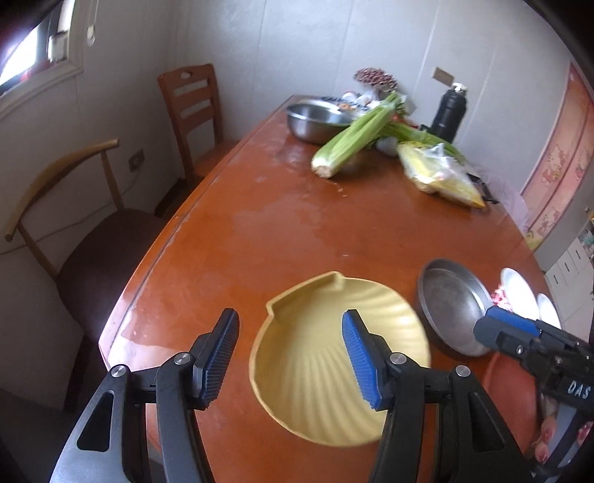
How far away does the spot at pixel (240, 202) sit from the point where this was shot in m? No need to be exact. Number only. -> 0.30
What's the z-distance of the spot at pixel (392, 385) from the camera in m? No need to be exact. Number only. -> 0.07
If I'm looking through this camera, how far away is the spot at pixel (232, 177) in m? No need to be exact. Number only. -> 0.34
